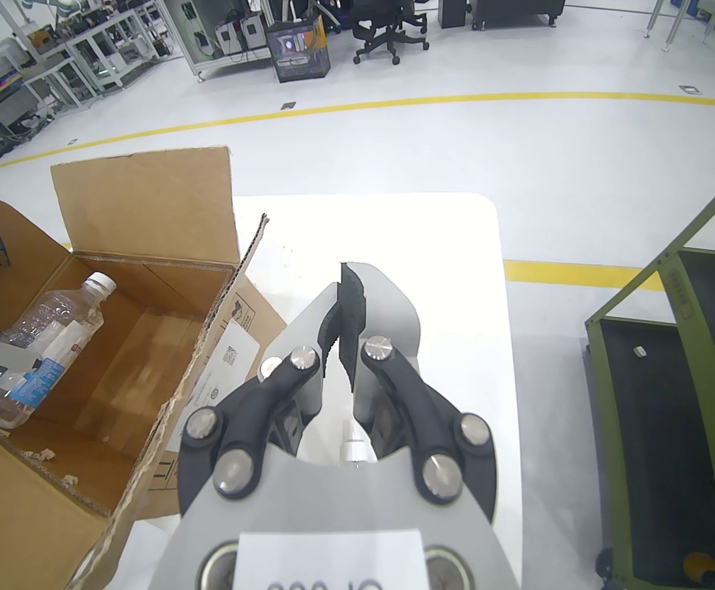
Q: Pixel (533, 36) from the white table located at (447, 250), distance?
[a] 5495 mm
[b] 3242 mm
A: b
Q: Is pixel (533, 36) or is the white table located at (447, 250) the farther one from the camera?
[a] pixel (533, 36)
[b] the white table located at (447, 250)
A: a
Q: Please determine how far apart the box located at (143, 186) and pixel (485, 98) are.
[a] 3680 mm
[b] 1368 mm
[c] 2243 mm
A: c
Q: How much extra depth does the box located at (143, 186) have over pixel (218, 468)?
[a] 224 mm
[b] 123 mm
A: a
